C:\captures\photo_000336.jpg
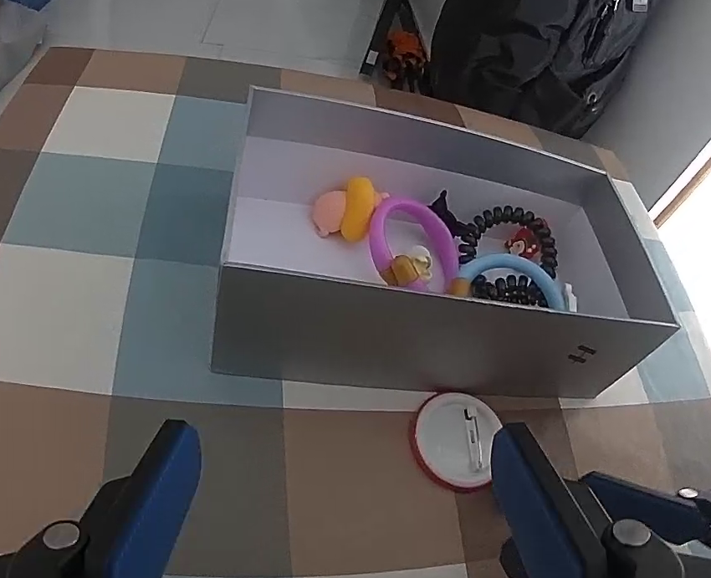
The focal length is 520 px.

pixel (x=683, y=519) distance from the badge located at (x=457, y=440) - 0.098 m
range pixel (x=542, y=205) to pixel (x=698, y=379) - 0.149 m
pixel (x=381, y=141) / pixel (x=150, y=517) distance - 0.183 m
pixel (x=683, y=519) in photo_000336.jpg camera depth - 0.151 m
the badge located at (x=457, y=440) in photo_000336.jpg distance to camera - 0.194 m
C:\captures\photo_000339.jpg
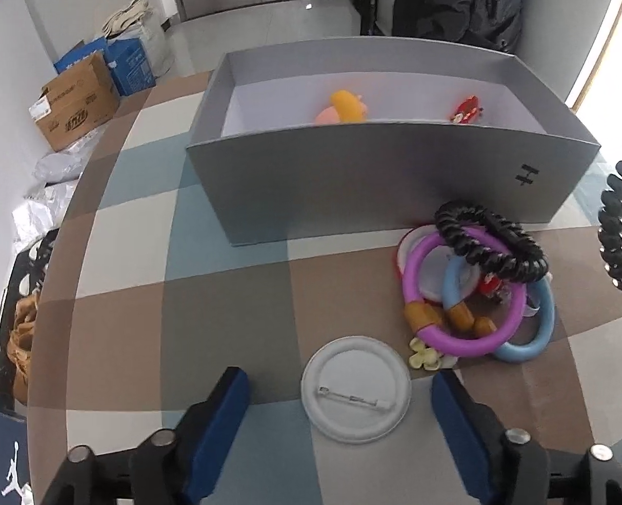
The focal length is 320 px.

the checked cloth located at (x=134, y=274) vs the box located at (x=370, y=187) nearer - The box
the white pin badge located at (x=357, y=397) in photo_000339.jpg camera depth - 0.109 m
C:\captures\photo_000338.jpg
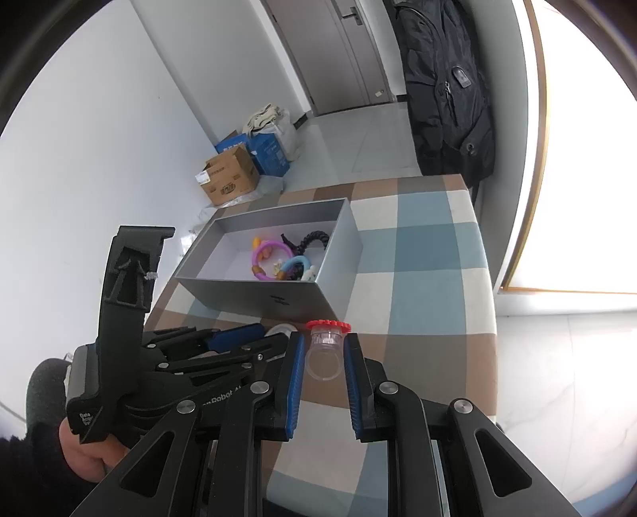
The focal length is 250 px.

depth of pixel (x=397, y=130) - 1.408 m
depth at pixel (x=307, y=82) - 1.907 m
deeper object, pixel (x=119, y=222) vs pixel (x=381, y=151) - Pixel (x=381, y=151)
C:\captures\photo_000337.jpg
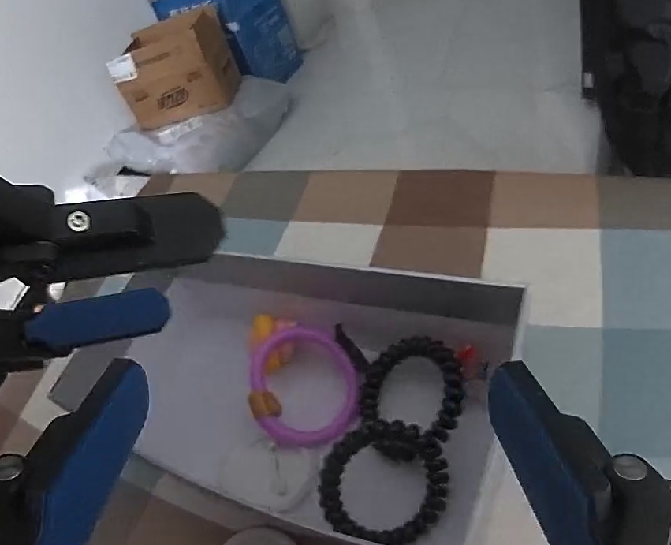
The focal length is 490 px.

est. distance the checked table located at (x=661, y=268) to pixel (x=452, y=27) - 1.392 m
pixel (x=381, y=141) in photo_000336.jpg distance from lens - 0.222 m
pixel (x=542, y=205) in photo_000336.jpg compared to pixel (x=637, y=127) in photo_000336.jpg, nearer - Pixel (x=542, y=205) in photo_000336.jpg
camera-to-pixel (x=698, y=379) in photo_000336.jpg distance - 0.262 m
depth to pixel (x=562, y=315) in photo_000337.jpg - 0.213 m
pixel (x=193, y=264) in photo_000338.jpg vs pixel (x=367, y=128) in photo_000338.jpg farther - Pixel (x=367, y=128) in photo_000338.jpg
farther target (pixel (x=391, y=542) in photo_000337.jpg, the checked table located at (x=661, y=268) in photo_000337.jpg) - The checked table located at (x=661, y=268) in photo_000337.jpg
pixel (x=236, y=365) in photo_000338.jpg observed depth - 0.141 m
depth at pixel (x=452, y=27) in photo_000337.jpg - 1.355 m
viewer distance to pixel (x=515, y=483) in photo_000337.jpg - 0.172 m
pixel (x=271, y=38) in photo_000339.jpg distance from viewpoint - 1.311 m
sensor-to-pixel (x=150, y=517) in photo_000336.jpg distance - 0.081 m
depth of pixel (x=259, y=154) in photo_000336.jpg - 0.222 m
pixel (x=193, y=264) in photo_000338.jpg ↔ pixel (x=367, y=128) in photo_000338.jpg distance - 1.751 m
